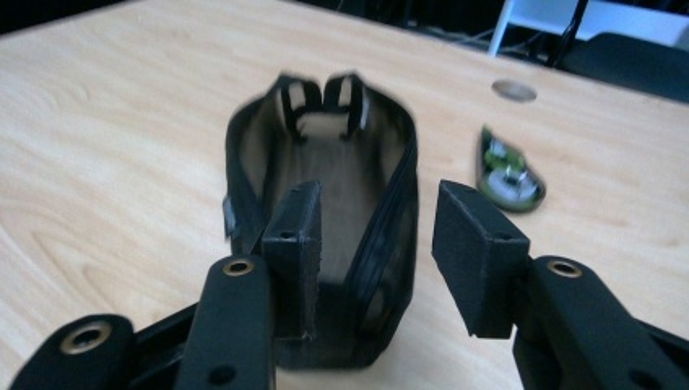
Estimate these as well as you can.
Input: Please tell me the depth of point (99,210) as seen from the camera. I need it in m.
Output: ~0.241 m
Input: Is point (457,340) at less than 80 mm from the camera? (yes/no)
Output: no
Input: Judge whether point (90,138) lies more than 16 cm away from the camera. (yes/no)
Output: yes
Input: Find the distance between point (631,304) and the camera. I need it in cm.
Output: ~21.3 cm
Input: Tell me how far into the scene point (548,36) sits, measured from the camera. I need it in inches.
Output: ~70.3 in
